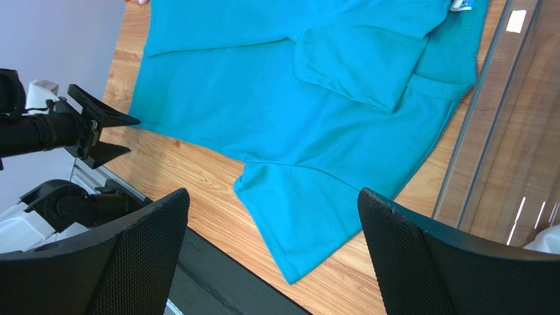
Operator: In the image, to move the teal cloth at [313, 86] to the small white tag at [514, 26], is the direction down or up?
(a) up
(b) down
Robot: a
Operator: Horizontally, does moving the gripper right lead toward the small white tag at [514, 26]?
(a) Yes
(b) No
Robot: a
Operator: Should the gripper move right or left so that it ends up farther from the teal cloth at [313, 86]?
(a) left
(b) right
Robot: a
Operator: So to get the teal cloth at [313, 86] to the small white tag at [514, 26], are we moving it closer to the camera or farther from the camera?
(a) farther
(b) closer
Robot: b
